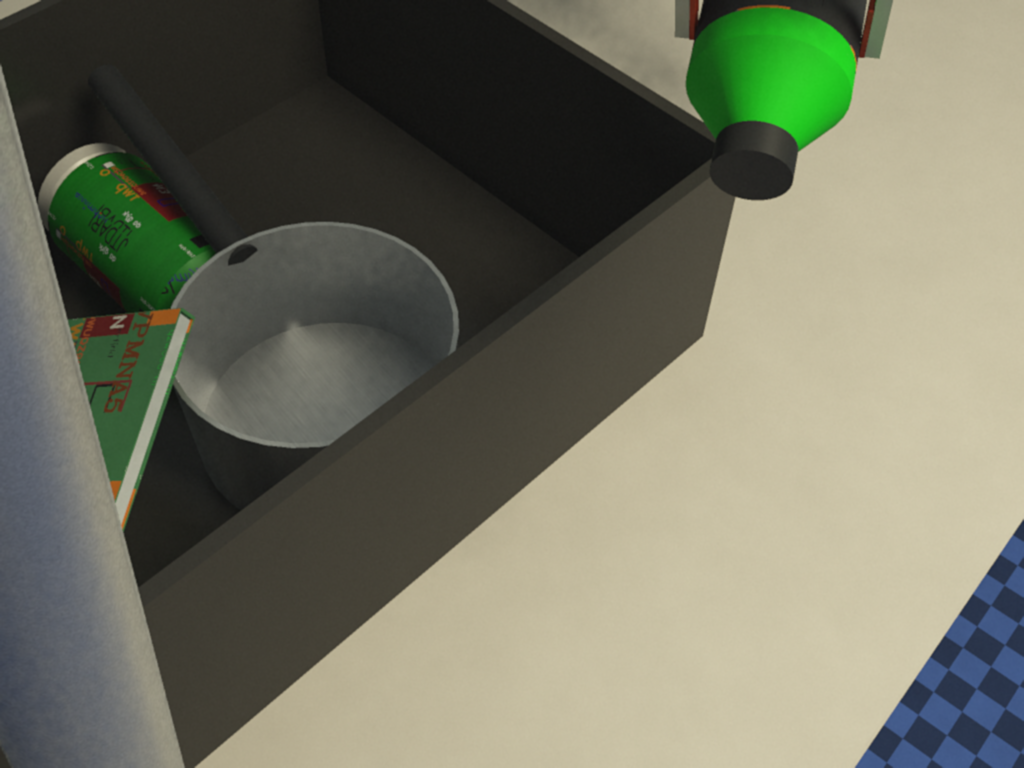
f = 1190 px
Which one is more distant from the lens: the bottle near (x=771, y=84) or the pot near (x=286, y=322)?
Given the bottle near (x=771, y=84) and the pot near (x=286, y=322), the farther one from the lens is the pot.

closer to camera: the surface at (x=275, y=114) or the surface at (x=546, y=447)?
Measured from the camera, the closer of the surface at (x=275, y=114) and the surface at (x=546, y=447) is the surface at (x=546, y=447).

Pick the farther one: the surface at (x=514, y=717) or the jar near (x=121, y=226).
Depth comparison of the surface at (x=514, y=717) and the jar near (x=121, y=226): the farther is the jar near (x=121, y=226).

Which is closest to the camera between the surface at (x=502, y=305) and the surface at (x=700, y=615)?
From the camera's viewpoint, the closer of the surface at (x=502, y=305) and the surface at (x=700, y=615) is the surface at (x=700, y=615).

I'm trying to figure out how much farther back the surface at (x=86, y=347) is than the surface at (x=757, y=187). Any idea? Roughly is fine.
From the viewpoint, the surface at (x=86, y=347) is farther than the surface at (x=757, y=187) by approximately 0.24m.

